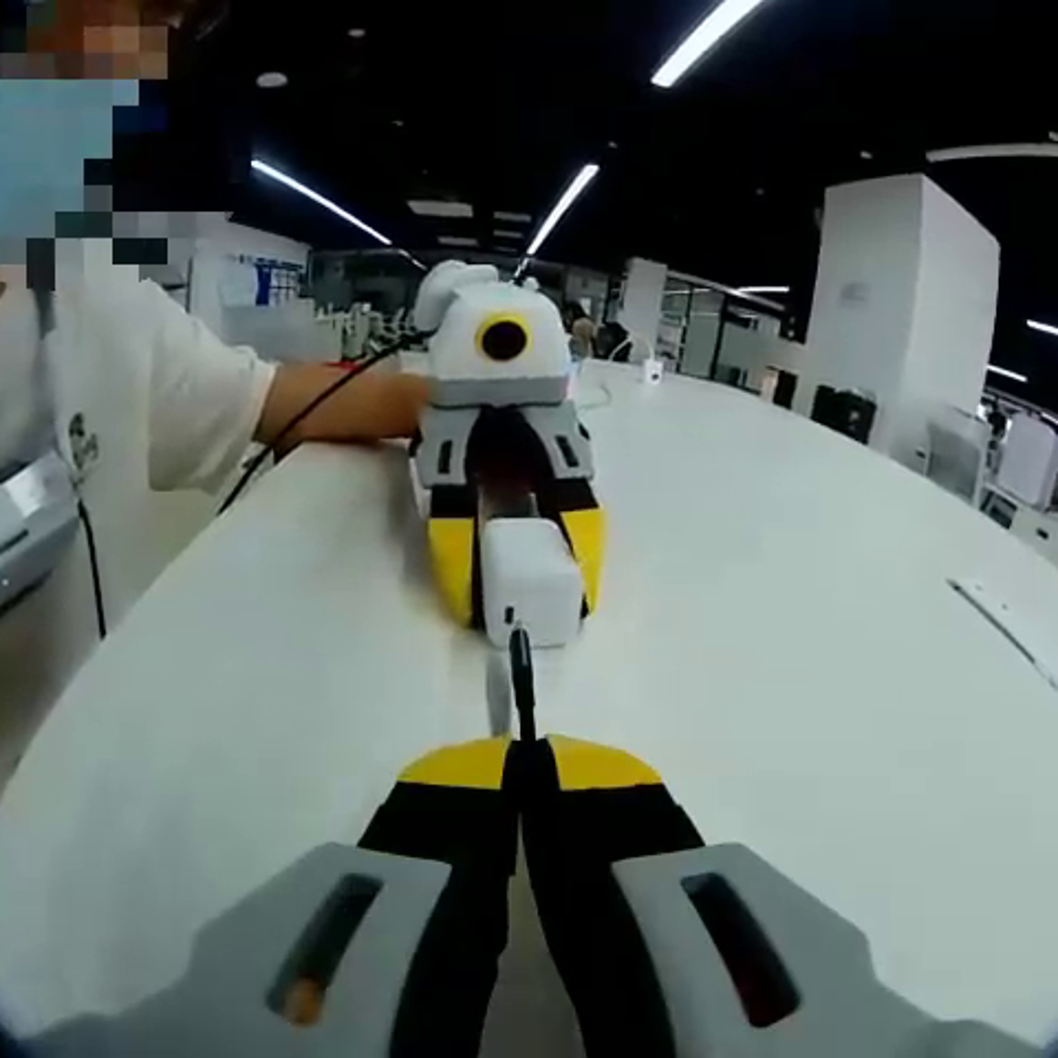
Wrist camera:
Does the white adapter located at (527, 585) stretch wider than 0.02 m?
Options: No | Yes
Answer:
Yes
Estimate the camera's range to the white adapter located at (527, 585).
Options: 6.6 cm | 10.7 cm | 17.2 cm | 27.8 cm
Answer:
17.2 cm
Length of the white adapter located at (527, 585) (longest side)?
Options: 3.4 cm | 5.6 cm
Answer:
5.6 cm
